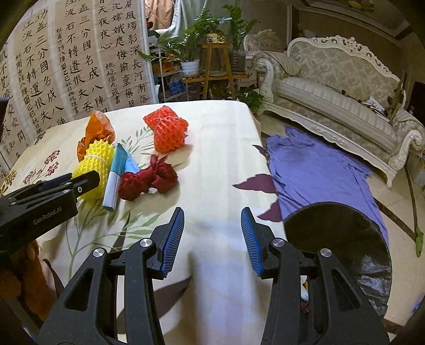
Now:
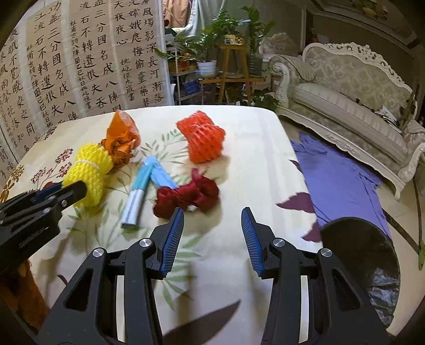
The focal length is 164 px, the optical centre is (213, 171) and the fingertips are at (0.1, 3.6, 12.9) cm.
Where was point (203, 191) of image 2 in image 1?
[160, 173]
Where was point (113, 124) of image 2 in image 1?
[90, 123]
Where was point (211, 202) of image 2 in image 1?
[169, 184]
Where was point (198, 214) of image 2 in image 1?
[158, 196]
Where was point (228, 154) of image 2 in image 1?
[192, 143]
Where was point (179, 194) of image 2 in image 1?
[139, 178]
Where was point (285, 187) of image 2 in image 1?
[244, 169]
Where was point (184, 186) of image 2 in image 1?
[143, 170]
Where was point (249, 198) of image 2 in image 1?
[207, 180]
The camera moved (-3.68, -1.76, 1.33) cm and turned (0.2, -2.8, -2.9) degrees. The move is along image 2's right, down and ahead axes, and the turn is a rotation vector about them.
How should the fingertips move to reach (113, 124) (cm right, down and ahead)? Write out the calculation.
In image 1: (90, 123)
Lens distortion: too large to triangulate
Depth by eye ≈ 18.6 cm
Right of the camera ≈ -13.5 cm
Down from the camera ≈ -6.4 cm
Offset = (right, down, depth) − fingertips = (-13.5, -6.4, 18.6) − (0.1, 3.6, 12.9) = (-13.6, -10.0, 5.7) cm
Would the fingertips close on that exact spot? no
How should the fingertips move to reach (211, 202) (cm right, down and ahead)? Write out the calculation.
In image 1: (169, 184)
Lens distortion: small
Corrected for the turn = (169, 184) rotated by (-0.2, 2.8, 2.9) degrees = (177, 182)
Parallax in x = 177 − 211 = -34 px
Pixels from centre = 177 − 213 = -36 px
Depth = (focal length × move right − pixels from centre × move ahead) / parallax = (164 × (-3.68) − (-36) × 1.33) / (-34) = (-603.52 − (-47.88)) / (-34) = -555.64 / (-34) = 16.3 cm
Right of the camera = (x − centre x) × depth / focal length = (211 − 213) × 16.3 / 164 = -0.2 cm
Down from the camera = (y − centre y) × depth / focal length = (202 − 171) × 16.3 / 164 = 3.1 cm
Offset = (right, down, depth) − fingertips = (-0.2, 3.1, 16.3) − (0.1, 3.6, 12.9) = (-0.3, -0.5, 3.4) cm
Would the fingertips close on that exact spot? no
